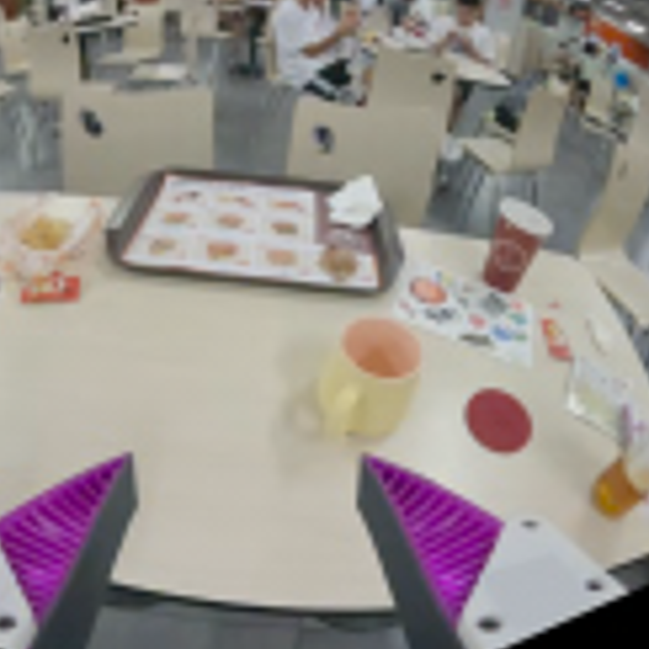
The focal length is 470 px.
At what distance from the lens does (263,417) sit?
0.469 meters

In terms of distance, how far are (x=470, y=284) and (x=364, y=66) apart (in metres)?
2.221

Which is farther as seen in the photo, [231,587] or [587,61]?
[587,61]

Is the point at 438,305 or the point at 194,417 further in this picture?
the point at 438,305

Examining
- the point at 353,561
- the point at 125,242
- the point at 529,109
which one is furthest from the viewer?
the point at 529,109

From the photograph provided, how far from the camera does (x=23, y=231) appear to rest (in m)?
0.559

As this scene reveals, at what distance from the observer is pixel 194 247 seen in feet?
2.120

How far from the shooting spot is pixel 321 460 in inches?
17.47

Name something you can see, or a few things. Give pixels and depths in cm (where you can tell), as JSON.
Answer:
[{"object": "yellow cup", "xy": [375, 375]}, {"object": "big pale table", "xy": [162, 380], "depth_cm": 47.7}, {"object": "flat tray", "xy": [247, 231], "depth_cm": 69.4}, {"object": "dark red cup", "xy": [508, 252], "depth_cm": 65.7}, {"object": "small glass", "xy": [619, 481]}]

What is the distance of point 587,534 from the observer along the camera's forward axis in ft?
1.352

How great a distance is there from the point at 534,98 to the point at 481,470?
1.859m

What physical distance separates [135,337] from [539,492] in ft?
1.630

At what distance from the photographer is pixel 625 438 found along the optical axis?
1.671 feet

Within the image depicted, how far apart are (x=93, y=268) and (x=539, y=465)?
0.630 metres

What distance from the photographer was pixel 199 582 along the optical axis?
33.2 cm

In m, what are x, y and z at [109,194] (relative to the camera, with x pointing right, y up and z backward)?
(-0.474, 0.289, -0.928)

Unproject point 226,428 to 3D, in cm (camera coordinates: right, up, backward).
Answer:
(-9.6, -10.5, -45.1)

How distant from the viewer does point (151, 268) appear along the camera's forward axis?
23.00 inches
